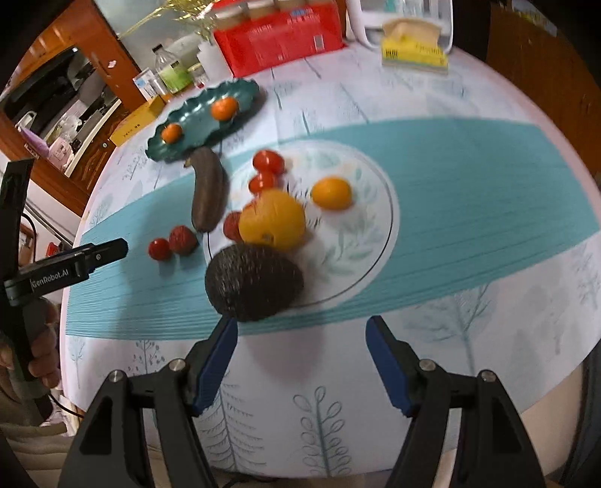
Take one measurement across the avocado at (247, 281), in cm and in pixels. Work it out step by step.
Real span: about 6.3 cm
Edges: (214, 255), (283, 309)
Apparent span = sqrt((283 - 214)^2 + (309 - 255)^2) = 88 px
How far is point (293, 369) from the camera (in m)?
0.167
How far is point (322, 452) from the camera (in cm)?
13.4
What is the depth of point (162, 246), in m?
0.226
